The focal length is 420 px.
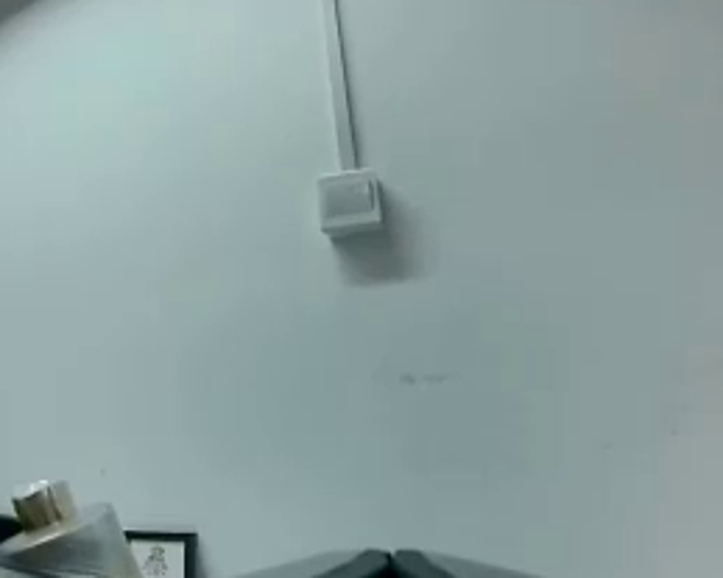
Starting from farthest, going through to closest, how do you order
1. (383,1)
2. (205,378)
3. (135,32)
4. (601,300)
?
1. (135,32)
2. (383,1)
3. (205,378)
4. (601,300)

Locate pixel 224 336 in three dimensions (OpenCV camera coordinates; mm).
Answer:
(-217, 72, 650)

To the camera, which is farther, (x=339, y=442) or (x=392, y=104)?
(x=392, y=104)

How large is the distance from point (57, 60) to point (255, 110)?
609 millimetres

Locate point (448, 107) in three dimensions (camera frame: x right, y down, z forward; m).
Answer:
(0.135, -0.295, 0.652)

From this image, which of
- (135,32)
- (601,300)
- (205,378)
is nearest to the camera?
(601,300)

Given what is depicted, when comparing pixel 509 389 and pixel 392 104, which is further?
pixel 392 104

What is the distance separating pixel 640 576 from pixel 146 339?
35.11 inches

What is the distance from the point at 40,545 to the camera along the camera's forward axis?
146mm

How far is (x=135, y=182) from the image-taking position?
0.733 meters

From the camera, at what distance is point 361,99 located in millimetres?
678

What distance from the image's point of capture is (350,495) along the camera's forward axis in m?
0.575

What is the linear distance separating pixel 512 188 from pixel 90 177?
77.3cm

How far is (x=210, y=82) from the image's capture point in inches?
29.09

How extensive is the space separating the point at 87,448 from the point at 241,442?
0.321m

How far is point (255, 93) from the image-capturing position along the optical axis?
0.716 meters

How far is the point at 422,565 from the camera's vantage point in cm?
9.4

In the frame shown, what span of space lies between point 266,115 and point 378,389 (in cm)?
49.2

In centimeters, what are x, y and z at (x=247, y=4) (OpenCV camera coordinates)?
(-23.0, -56.6, 76.1)

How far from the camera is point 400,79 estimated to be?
67.4cm

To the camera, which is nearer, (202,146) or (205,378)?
(205,378)

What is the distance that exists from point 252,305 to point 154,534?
430 mm

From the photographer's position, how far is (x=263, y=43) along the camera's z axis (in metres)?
0.734
